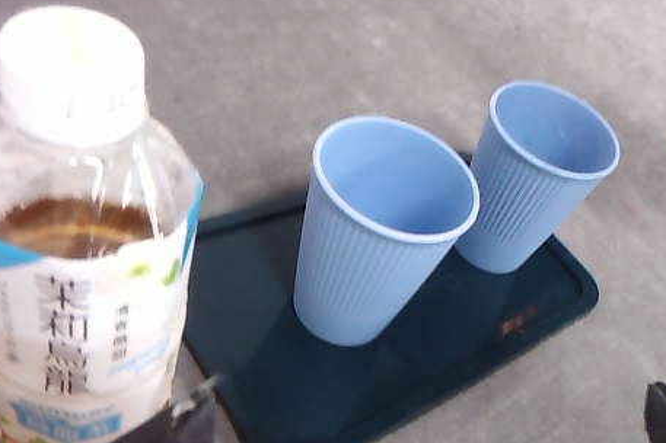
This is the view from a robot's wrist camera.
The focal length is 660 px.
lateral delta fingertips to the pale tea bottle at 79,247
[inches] 3.5in left.
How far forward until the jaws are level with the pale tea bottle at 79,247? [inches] Approximately 1.9in.
